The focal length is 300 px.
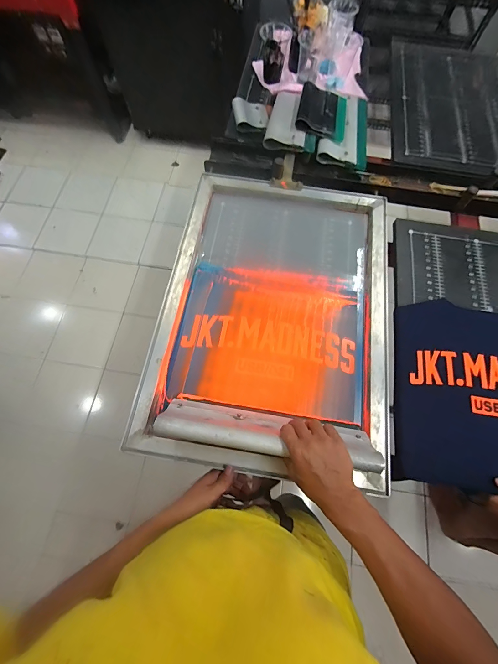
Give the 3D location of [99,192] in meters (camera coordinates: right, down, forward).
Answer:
(-0.884, -0.827, 1.758)

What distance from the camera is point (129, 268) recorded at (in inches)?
61.44

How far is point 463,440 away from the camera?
0.558 metres

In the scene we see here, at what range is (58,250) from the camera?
1.612 m

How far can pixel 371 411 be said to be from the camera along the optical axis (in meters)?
0.545

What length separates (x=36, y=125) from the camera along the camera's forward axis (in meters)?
1.847

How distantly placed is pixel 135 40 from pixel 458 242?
1720 mm

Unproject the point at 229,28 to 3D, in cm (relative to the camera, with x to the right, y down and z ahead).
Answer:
(-8.7, -133.0, 130.0)

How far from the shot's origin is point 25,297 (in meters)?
1.524

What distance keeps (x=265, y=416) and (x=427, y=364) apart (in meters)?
0.354

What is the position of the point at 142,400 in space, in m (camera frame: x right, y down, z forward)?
(-0.194, 0.125, 0.543)

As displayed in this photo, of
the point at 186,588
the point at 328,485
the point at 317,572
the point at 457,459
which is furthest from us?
the point at 457,459

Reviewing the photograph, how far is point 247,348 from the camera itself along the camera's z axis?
0.610 m

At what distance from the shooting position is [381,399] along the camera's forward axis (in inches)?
21.65

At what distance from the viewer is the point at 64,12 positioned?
129.8 cm

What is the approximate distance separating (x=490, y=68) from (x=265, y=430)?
1302 mm

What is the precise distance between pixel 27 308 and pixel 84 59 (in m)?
1.274

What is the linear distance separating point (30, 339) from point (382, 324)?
5.126ft

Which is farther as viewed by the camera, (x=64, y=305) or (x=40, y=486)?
(x=64, y=305)

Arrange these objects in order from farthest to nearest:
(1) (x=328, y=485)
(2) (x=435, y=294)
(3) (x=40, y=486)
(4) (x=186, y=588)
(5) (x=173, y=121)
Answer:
1. (5) (x=173, y=121)
2. (3) (x=40, y=486)
3. (2) (x=435, y=294)
4. (1) (x=328, y=485)
5. (4) (x=186, y=588)

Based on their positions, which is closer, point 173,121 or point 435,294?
point 435,294

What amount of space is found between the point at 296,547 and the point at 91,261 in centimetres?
163.6

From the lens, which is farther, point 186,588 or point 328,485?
point 328,485
